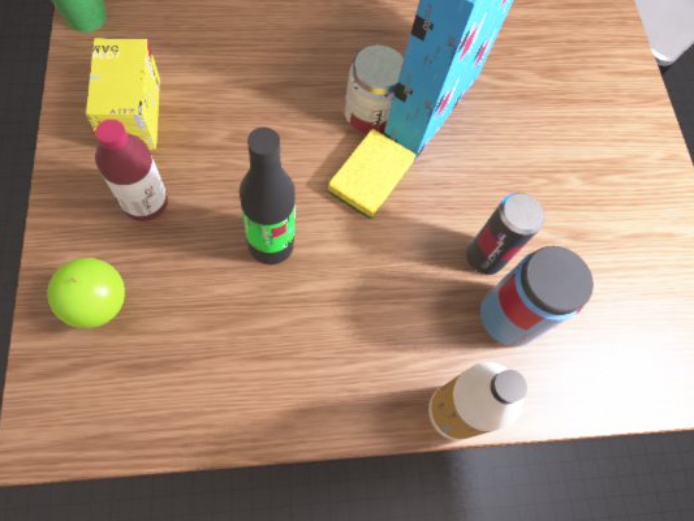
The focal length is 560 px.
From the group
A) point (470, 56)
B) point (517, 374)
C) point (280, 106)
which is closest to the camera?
point (517, 374)

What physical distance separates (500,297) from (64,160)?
591mm

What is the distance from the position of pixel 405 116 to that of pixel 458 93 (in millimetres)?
116

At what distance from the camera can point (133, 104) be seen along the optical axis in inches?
27.42

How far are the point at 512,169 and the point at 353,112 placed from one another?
0.243m

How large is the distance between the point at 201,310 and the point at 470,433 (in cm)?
34.7

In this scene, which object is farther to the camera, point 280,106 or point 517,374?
point 280,106

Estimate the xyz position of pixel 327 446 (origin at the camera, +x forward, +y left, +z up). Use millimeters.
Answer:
(638, 22, -214)

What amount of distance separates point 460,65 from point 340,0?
328 millimetres

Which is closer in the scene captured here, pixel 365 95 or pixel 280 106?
pixel 365 95

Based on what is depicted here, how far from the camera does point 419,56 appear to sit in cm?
63.5

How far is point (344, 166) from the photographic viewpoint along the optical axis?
2.480 feet

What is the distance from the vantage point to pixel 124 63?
719 millimetres

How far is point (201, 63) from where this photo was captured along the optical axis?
82.8 cm

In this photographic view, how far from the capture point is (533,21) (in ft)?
3.033

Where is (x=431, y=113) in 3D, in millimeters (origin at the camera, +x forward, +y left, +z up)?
(698, -105, 182)

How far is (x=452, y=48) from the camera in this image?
60.0 cm

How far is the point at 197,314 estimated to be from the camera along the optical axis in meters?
0.682

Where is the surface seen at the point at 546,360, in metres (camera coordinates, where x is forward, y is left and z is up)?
(0.704, -0.251, -0.126)

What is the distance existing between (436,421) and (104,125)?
19.28 inches

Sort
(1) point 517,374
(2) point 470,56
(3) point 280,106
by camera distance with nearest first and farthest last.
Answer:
(1) point 517,374
(2) point 470,56
(3) point 280,106

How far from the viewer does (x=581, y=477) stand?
153.3 centimetres
